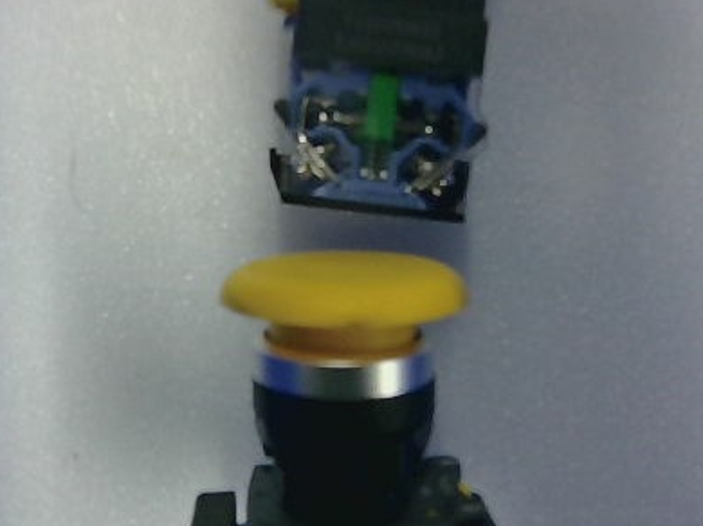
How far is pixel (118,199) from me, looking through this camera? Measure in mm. around 168 mm
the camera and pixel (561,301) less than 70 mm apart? nope
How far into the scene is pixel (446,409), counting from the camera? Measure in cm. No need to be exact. around 18 cm
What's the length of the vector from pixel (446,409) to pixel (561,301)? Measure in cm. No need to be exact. around 3 cm
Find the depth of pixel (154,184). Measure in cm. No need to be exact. around 17 cm
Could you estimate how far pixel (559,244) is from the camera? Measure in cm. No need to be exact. around 18 cm
